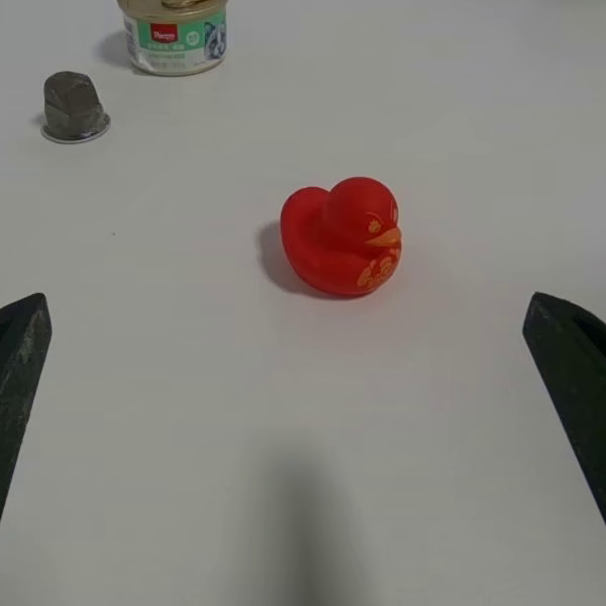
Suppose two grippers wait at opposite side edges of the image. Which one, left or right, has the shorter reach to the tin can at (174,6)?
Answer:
Left
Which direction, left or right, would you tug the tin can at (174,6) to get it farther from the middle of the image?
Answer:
Left
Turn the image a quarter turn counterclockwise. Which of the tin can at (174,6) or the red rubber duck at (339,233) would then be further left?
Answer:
The tin can
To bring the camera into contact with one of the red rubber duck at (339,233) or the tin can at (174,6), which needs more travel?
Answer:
The tin can
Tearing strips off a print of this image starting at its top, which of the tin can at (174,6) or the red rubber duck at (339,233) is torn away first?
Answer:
The tin can
